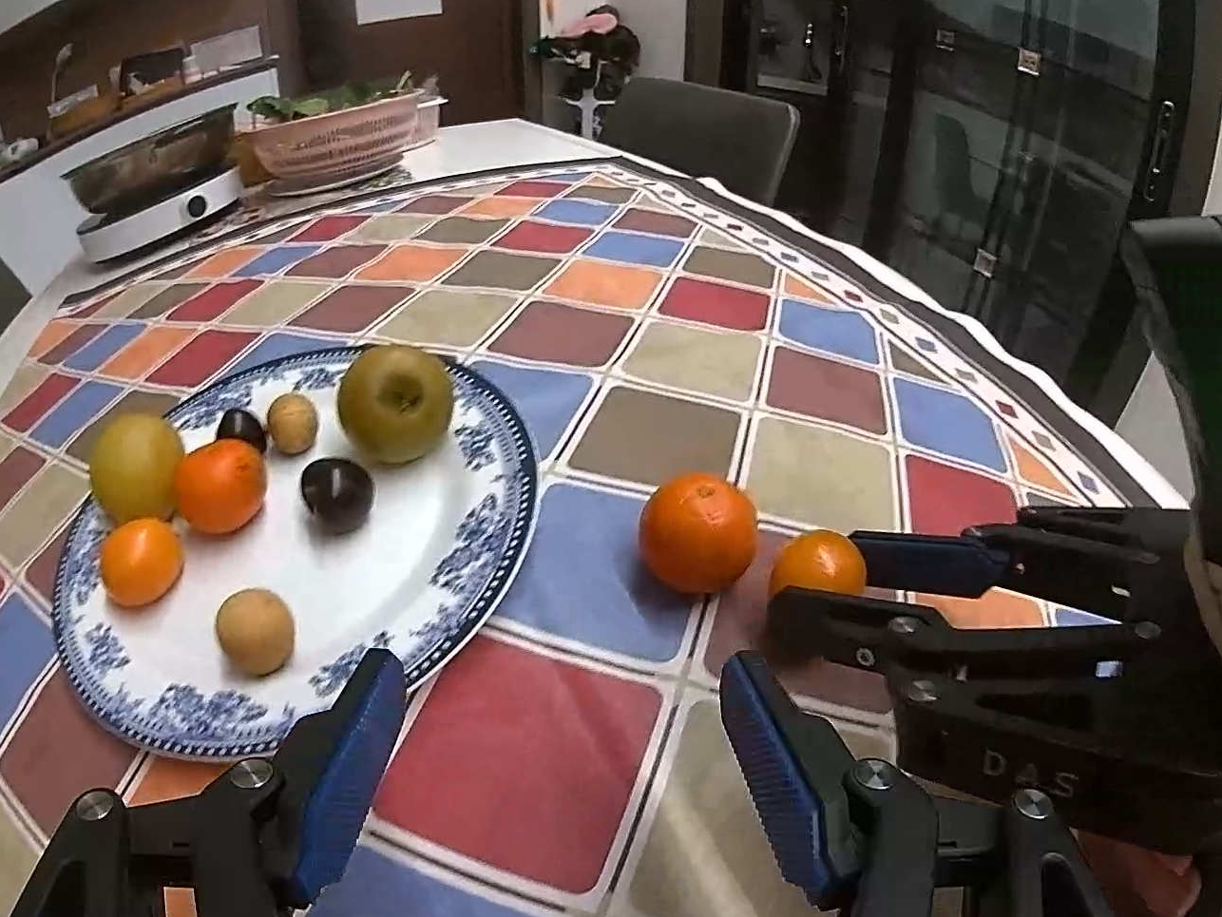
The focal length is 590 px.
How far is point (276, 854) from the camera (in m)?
0.062
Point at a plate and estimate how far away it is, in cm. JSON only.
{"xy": [424, 574], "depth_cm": 19.2}
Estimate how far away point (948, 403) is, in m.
0.278
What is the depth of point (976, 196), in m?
0.902
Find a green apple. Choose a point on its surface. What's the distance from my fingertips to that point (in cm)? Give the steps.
Where the fingertips would meet: pixel (562, 663), depth: about 13.1 cm
Green apple: pixel (397, 389), depth: about 21.3 cm
Forward = object depth - fingertip depth = 21.3 - 13.1 = 8.2 cm
Right of the fingertips: about -6.3 cm
Down from the fingertips: about -8.1 cm
Total distance = sqrt(forward^2 + right^2 + down^2) = sqrt(8.2^2 + (-6.3)^2 + (-8.1)^2) = 13.1 cm
